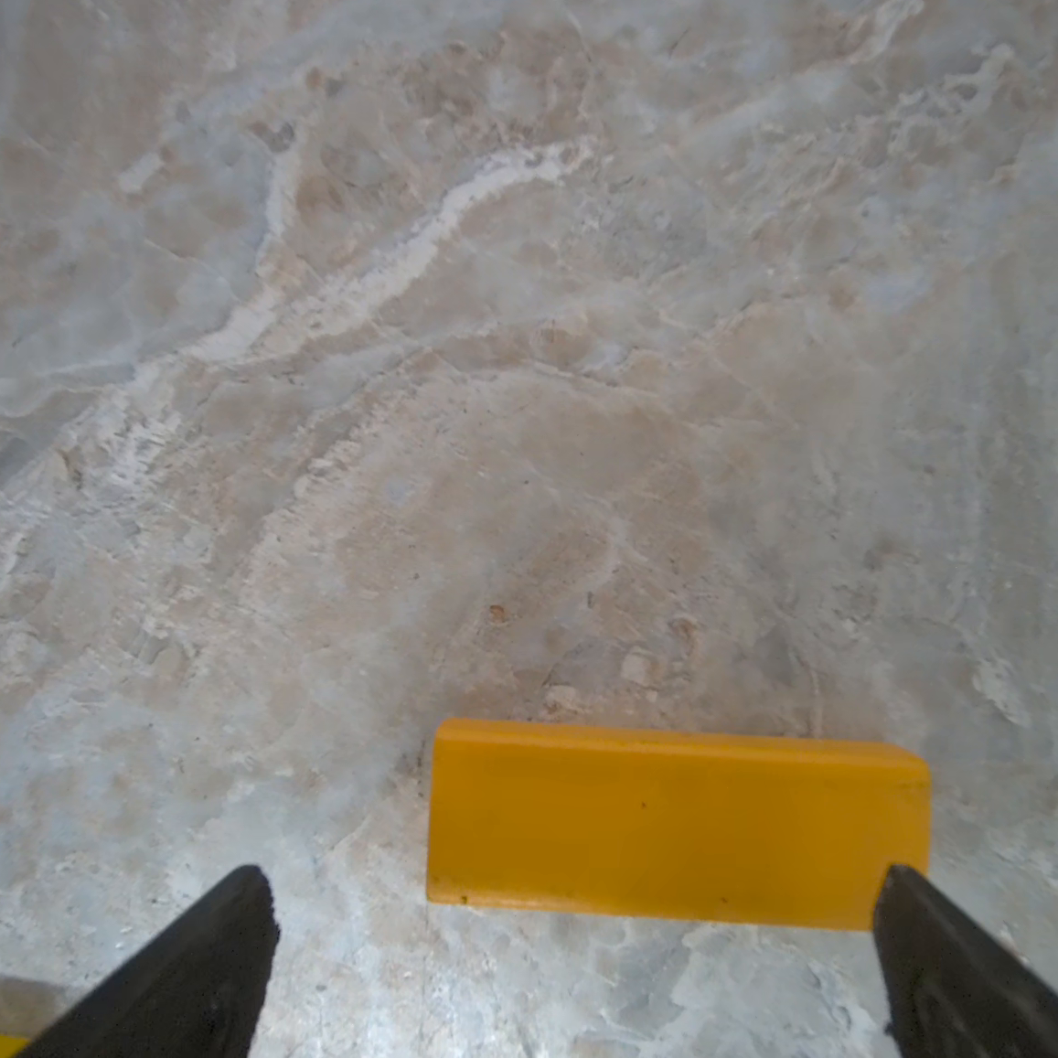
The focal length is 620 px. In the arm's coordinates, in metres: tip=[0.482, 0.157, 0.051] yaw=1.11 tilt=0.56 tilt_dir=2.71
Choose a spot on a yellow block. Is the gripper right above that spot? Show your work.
Yellow block: pixel (676, 820)
Spot straight below the gripper: (568, 849)
Gap right in the picture ~ 0.020 m
Gap up in the picture ~ 0.005 m
Picture right, in the arm's axes = (cos(yaw), sin(yaw)) = (cos(1.11), sin(1.11)) = (0.445, 0.896)
Picture up, in the arm's axes = (-sin(yaw), cos(yaw)) = (-0.896, 0.445)
Move = gap right * picture right + gap up * picture up = 0.020 * (0.445, 0.896) + 0.005 * (-0.896, 0.445) = (0.004, 0.020) m
Goal = tip + move = (0.482, 0.157) + (0.004, 0.020) = (0.486, 0.177) m
Length of the move = sqrt(0.004**2 + 0.020**2) = 0.02040 m
Lined up (within 0.02 m)? 0.02040 >= 0.02, so no
